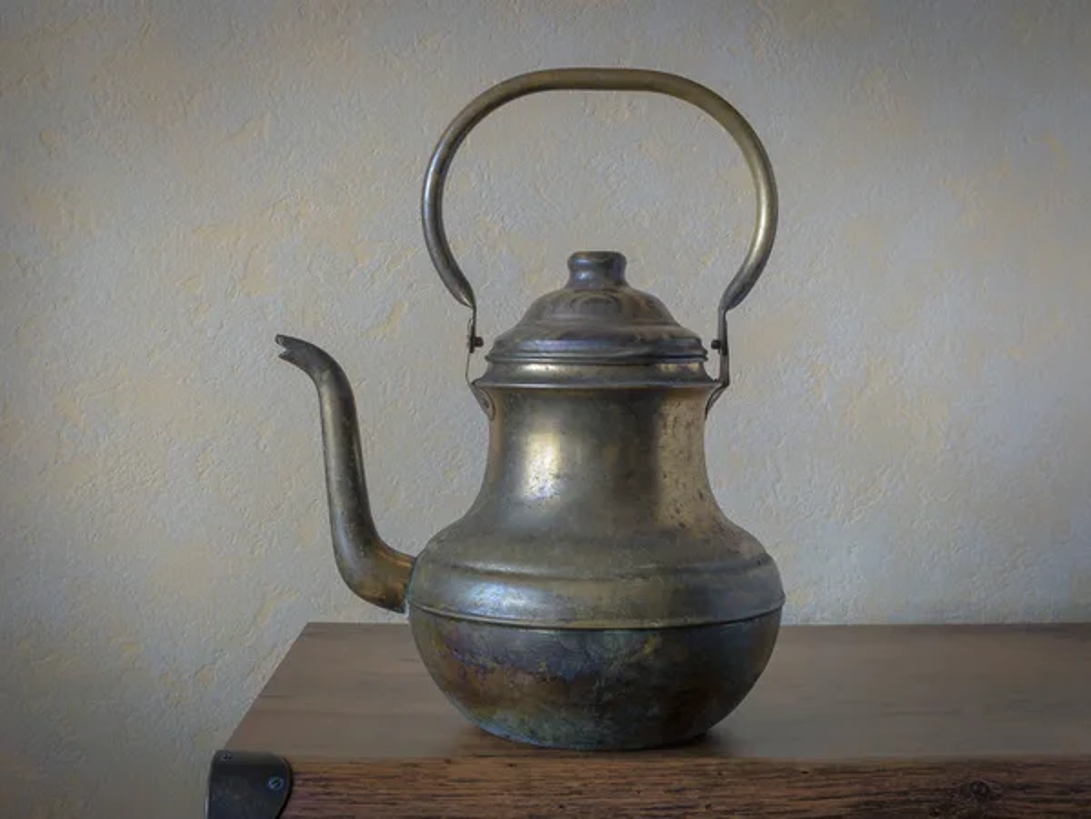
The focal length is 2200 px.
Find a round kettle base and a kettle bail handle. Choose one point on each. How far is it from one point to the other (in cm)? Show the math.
Round kettle base: at (595, 677), depth ≈ 104.7 cm
Kettle bail handle: at (602, 82), depth ≈ 113.9 cm
Gap in the image plane ≈ 29.7 cm
Depth gap = 113.9 - 104.7 = 9.2 cm
Total distance = √(gap in the image plane² + depth gap²) = √(29.7² + 9.2²) = 31.1 cm
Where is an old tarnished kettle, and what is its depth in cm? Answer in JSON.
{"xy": [577, 495], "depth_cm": 108.6}
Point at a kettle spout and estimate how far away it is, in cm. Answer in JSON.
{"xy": [350, 485], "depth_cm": 115.5}
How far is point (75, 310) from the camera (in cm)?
141.1
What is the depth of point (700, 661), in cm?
105.9
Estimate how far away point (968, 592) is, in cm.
147.1
